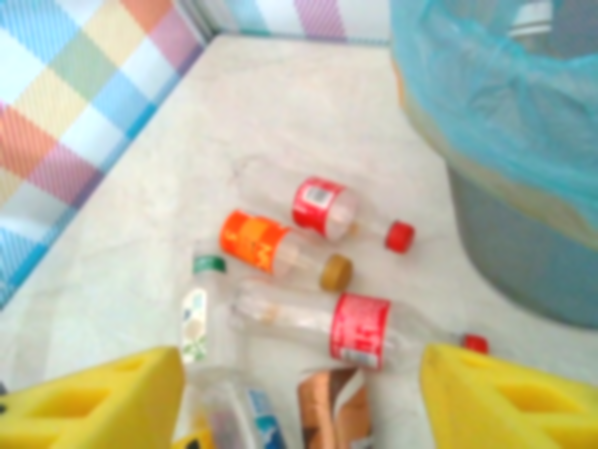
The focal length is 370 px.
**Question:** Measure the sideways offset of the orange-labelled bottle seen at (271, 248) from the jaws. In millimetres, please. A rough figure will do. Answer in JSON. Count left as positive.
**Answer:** {"left_mm": 27}

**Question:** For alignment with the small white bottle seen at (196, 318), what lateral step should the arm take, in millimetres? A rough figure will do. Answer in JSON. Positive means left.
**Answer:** {"left_mm": 105}

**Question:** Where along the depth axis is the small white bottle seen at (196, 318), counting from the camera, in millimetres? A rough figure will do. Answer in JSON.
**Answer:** {"estimate_mm": 385}

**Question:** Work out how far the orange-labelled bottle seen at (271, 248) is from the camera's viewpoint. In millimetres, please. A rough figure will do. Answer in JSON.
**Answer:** {"estimate_mm": 391}

